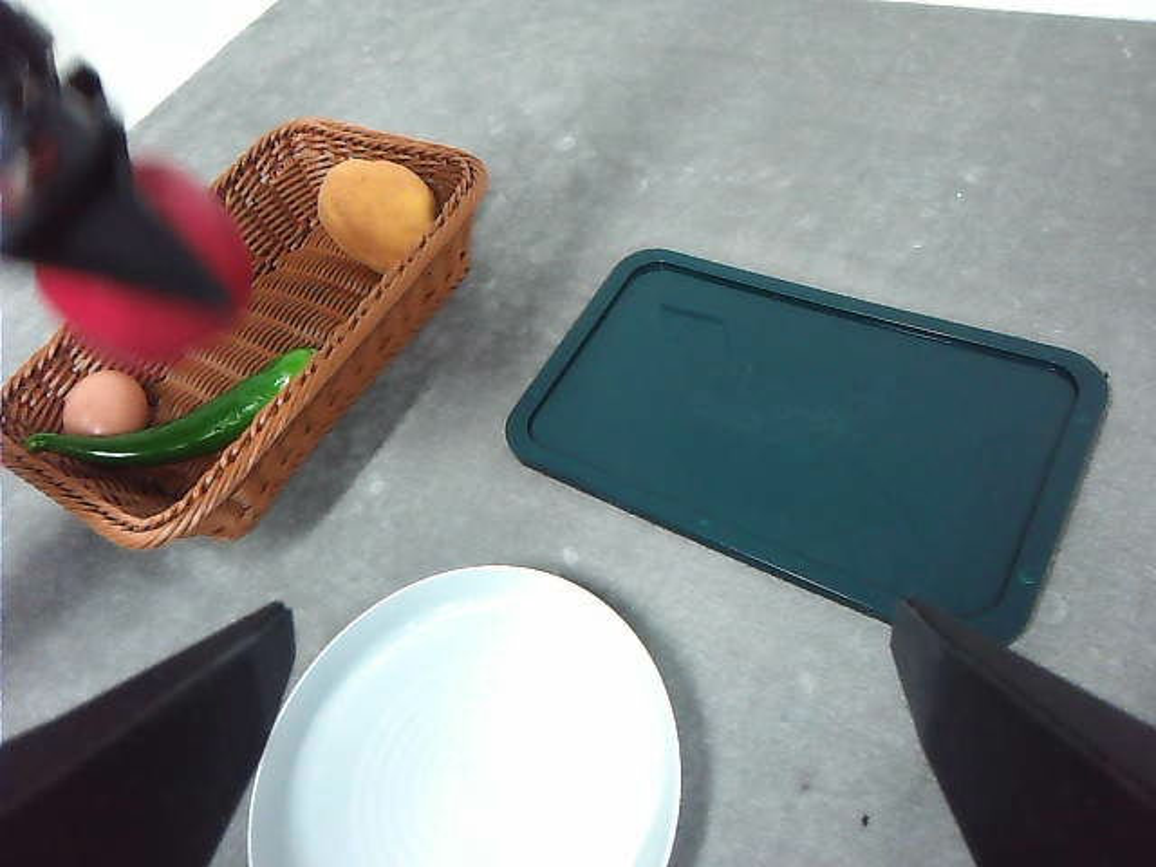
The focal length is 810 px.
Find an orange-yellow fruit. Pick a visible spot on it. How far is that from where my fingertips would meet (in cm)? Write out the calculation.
Where the fingertips would meet: pixel (599, 626), depth ~ 12.3 cm
Orange-yellow fruit: pixel (376, 210), depth ~ 48.4 cm
Forward = object depth - fingertip depth = 48.4 - 12.3 = 36.1 cm
Right of the fingertips ~ -12.9 cm
Down from the fingertips ~ -16.1 cm
Total distance = sqrt(forward**2 + right**2 + down**2) = sqrt(36.1**2 + (-12.9)**2 + (-16.1)**2) = 41.6 cm
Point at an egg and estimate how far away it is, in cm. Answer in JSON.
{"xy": [105, 401], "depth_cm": 47.1}
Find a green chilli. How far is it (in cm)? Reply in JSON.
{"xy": [181, 427], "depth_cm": 45.9}
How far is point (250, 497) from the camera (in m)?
0.44
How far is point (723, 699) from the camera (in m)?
0.35
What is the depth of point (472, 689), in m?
0.37
